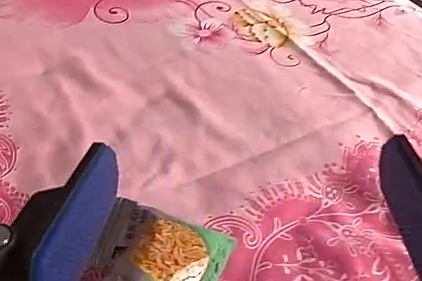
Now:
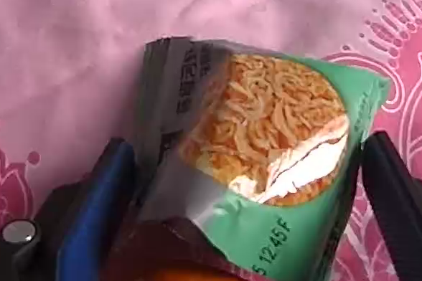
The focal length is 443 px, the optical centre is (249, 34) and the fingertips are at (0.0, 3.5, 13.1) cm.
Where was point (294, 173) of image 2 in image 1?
[182, 276]
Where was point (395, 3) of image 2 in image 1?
[266, 189]
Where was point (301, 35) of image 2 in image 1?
[207, 202]
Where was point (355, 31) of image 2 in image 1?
[238, 203]
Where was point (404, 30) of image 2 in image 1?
[268, 204]
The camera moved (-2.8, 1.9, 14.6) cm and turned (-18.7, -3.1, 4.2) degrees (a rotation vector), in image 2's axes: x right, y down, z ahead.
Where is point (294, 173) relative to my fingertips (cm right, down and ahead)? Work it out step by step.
Match in image 1: (182, 276)
Lens distortion: too large to triangulate
Depth by eye: about 9.4 cm
Right of the camera: about 1.0 cm
Down from the camera: about 3.1 cm
From the fingertips = (right, down, depth) - fingertips = (1.0, 3.1, 9.4) - (0.0, 3.5, 13.1) = (1.0, -0.4, -3.7) cm
Is that point where the fingertips would close? maybe
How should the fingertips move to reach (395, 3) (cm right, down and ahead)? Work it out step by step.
Match in image 1: (266, 189)
Lens distortion: small
Without the rotation = (266, 189) rotated by (18.7, 3.1, -4.2) degrees = (294, 36)
Parallax in x = 294 - 395 = -101 px
Pixels from centre = 294 - 249 = 45 px
Depth = (focal length * move right - pixels from centre * move ahead) / parallax = (443 * (-2.8) - 45 * 14.6) / (-101) = (-1240.4 - 657) / (-101) = -1897.4 / (-101) = 18.8 cm
Right of the camera: about 6.5 cm
Down from the camera: about -1.3 cm
From the fingertips = (right, down, depth) - fingertips = (6.5, -1.3, 18.8) - (0.0, 3.5, 13.1) = (6.5, -4.8, 5.7) cm
Is that point where the fingertips would close? no
